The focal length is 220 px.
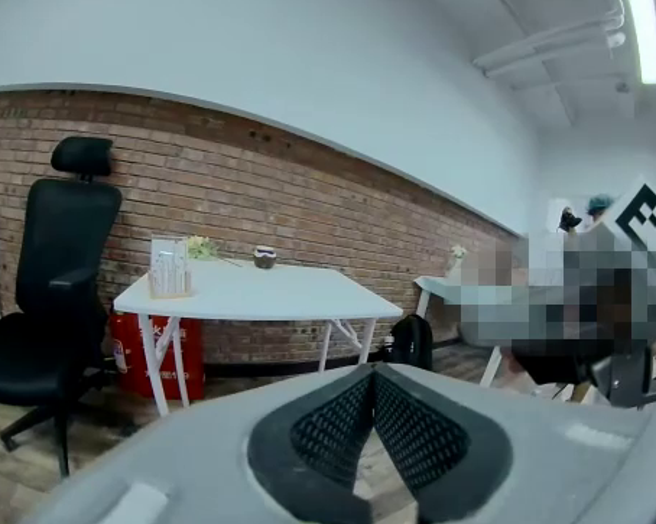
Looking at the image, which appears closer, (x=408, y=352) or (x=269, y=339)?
(x=269, y=339)

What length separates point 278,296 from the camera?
66.2cm

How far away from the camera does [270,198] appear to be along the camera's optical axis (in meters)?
1.15

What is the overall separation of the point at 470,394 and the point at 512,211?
2.72 m

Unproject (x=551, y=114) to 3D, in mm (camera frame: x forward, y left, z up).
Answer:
(1529, -2727, 1962)

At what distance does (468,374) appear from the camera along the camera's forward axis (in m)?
1.50

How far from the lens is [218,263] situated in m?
0.90

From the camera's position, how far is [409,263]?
1.57 m

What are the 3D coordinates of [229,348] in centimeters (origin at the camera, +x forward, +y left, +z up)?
(123.5, 59.3, -50.0)

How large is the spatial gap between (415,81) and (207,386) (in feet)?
7.55

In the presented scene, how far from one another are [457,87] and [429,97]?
15.75 inches

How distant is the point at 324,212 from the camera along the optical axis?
1.27 m

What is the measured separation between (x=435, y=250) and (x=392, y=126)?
1036 millimetres

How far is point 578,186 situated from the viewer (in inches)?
60.19

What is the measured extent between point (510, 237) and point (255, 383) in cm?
306.4

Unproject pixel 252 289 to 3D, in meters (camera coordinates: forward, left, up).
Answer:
(0.688, 0.238, -0.085)

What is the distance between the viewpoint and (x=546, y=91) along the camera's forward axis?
4.135 feet

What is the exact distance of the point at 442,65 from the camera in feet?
3.85

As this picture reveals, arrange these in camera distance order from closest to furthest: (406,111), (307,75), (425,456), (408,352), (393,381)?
(425,456)
(393,381)
(307,75)
(406,111)
(408,352)

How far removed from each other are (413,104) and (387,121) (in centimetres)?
28.3

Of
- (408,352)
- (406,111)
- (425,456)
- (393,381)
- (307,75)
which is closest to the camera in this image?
(425,456)

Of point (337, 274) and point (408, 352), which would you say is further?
point (408, 352)

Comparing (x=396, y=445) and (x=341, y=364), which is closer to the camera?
(x=396, y=445)
